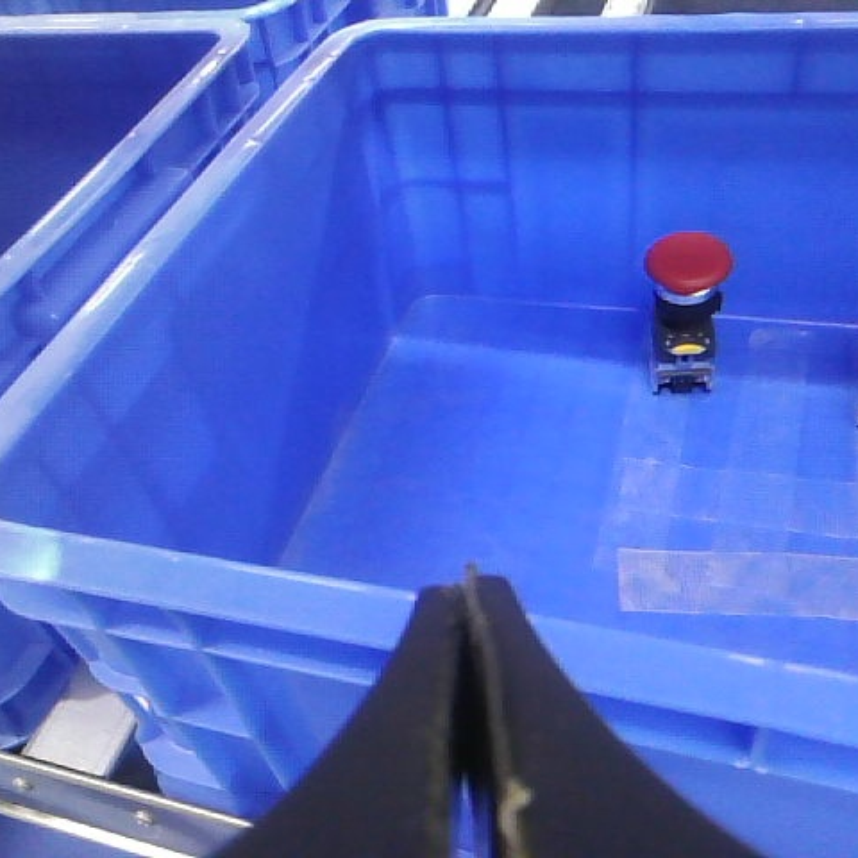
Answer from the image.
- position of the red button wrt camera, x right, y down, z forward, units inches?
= [4.3, -2.6, 15.9]
